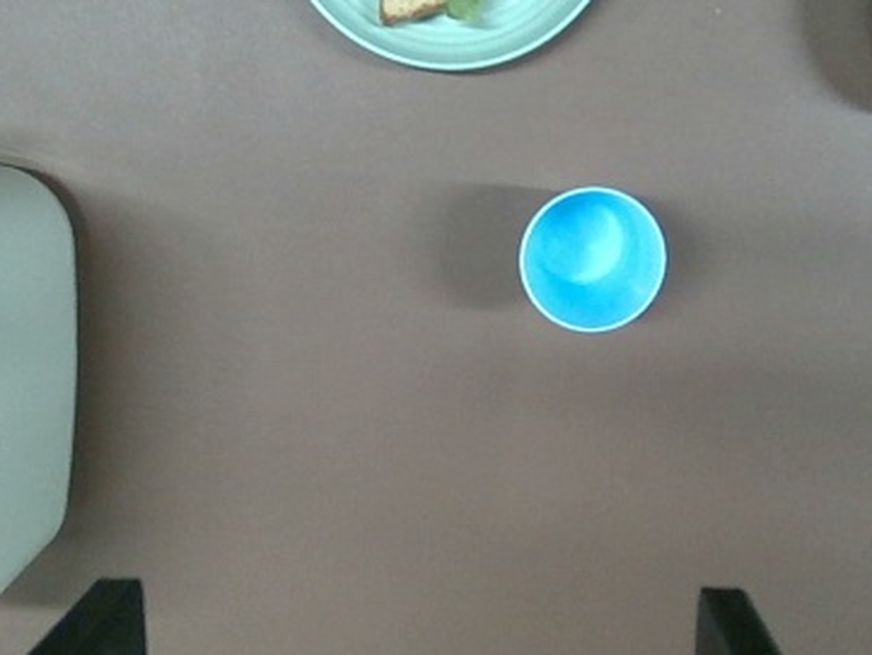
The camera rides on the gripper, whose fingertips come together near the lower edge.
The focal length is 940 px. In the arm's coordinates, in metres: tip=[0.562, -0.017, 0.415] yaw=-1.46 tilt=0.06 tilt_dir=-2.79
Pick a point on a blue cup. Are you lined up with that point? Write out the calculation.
Blue cup: at (595, 247)
Spot straight below the gripper: (454, 285)
Offset right in the image ≈ 0.086 m
Offset up in the image ≈ 0.022 m
Image right, in the arm's axes = (cos(yaw), sin(yaw)) = (cos(-1.46), sin(-1.46)) = (0.111, -0.994)
Image up, in the arm's axes = (-sin(yaw), cos(yaw)) = (0.994, 0.111)
Move = offset right × image right + offset up × image up = 0.086 × (0.111, -0.994) + 0.022 × (0.994, 0.111) = (0.031, -0.083) m
Target = tip + move = (0.562, -0.017) + (0.031, -0.083) = (0.593, -0.100) m
Length of the move = √(0.031² + (-0.083)²) = 0.089 m
Lined up (within 0.02 m)? 0.089 ≥ 0.02, so no
